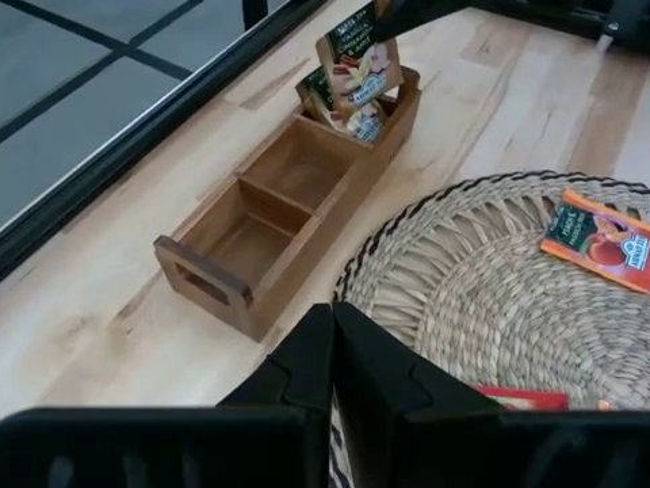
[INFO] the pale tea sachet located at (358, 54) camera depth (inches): 13.1
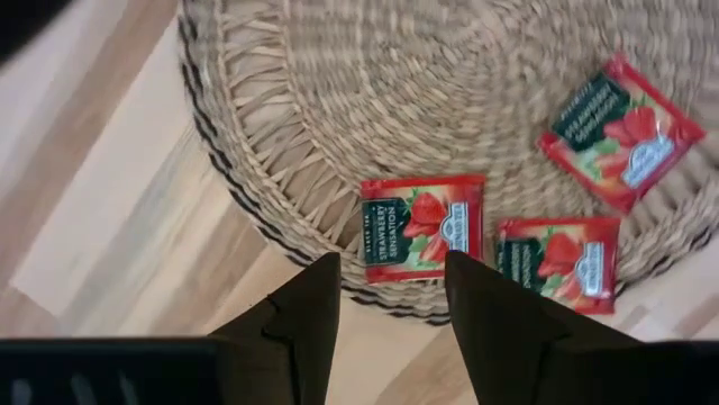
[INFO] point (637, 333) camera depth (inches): 9.8
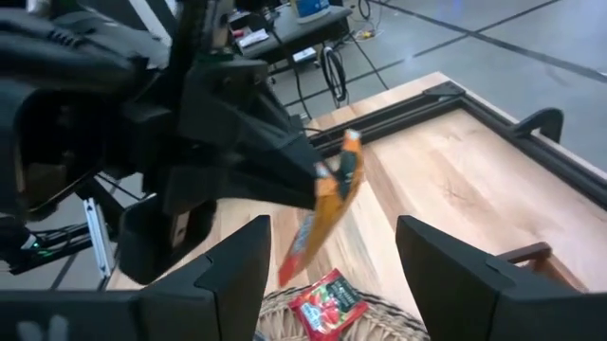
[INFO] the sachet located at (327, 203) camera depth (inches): 4.8
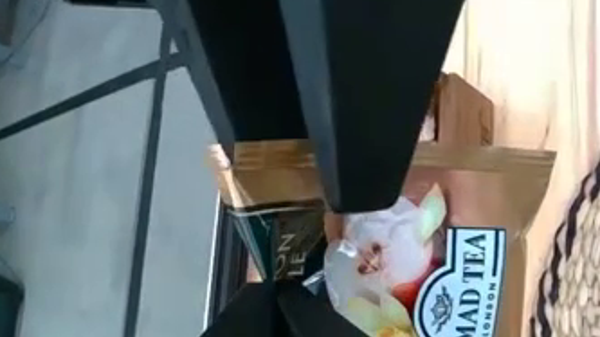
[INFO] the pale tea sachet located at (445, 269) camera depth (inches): 4.6
